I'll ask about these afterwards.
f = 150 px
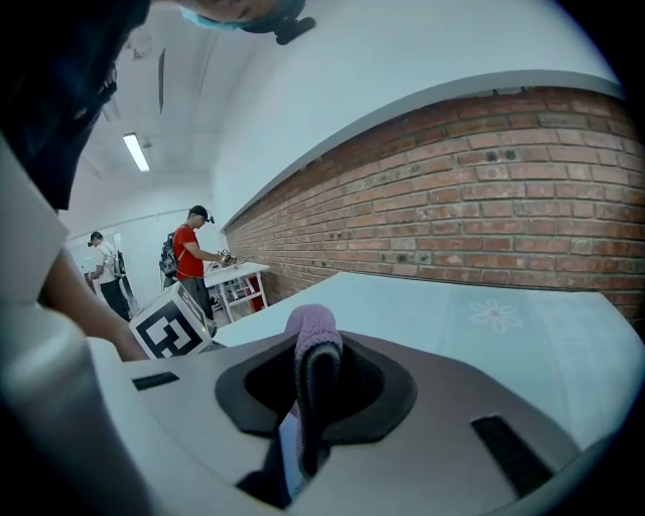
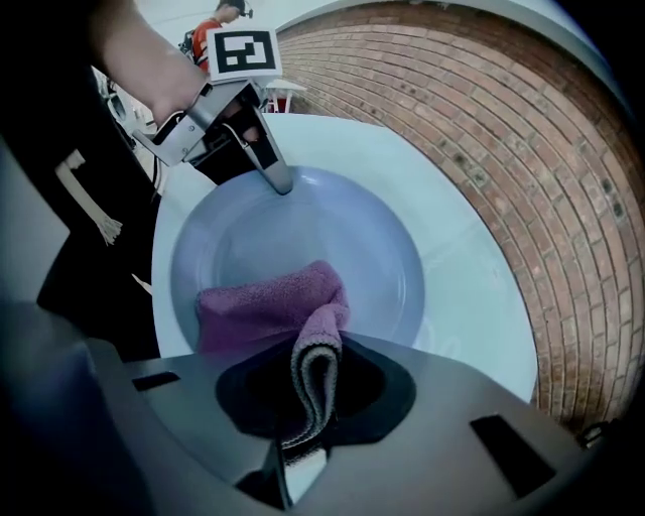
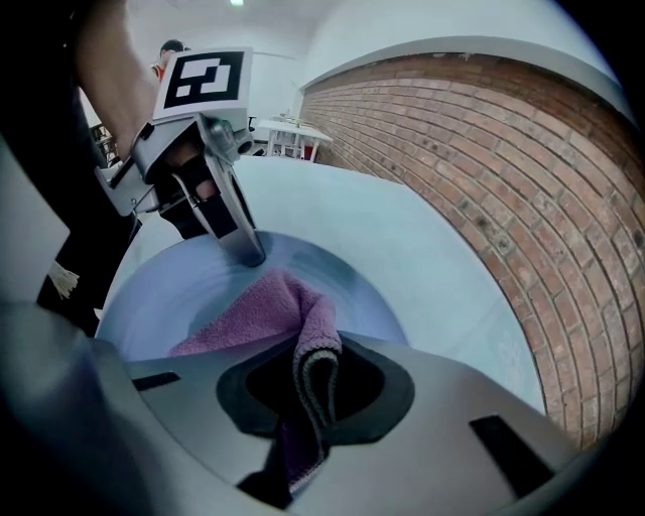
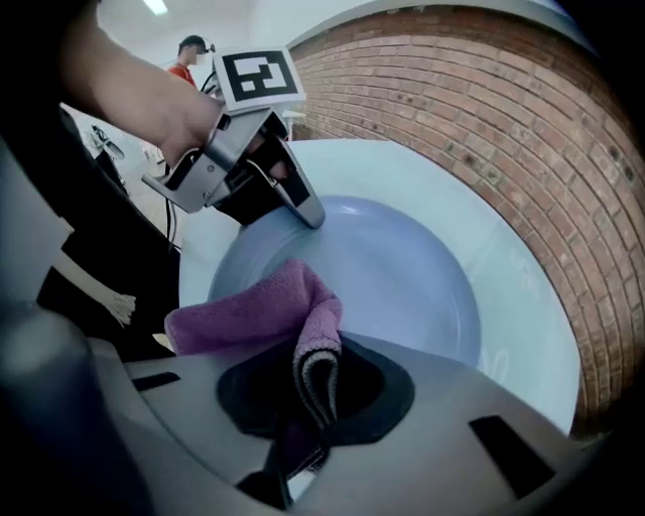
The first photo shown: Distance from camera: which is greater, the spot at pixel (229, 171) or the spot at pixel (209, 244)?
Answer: the spot at pixel (209, 244)
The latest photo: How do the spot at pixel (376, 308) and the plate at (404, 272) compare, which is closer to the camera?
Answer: the spot at pixel (376, 308)
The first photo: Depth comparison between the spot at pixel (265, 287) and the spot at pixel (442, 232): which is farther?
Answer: the spot at pixel (265, 287)
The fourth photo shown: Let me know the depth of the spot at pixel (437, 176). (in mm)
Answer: 379 mm
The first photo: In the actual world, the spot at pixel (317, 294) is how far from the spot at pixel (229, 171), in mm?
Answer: 2015 mm
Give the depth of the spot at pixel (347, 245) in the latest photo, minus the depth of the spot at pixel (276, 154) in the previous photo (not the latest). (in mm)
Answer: -998 mm
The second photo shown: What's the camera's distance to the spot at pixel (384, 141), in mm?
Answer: 420 mm
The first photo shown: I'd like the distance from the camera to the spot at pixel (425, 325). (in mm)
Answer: 319 mm
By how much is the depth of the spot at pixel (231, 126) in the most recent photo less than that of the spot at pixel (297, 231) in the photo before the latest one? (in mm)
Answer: 145 mm
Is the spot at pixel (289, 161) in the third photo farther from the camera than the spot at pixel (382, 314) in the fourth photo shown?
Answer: yep
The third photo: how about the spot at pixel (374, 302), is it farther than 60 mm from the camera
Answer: yep
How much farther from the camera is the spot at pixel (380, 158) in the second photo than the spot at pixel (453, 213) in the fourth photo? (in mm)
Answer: 74 mm
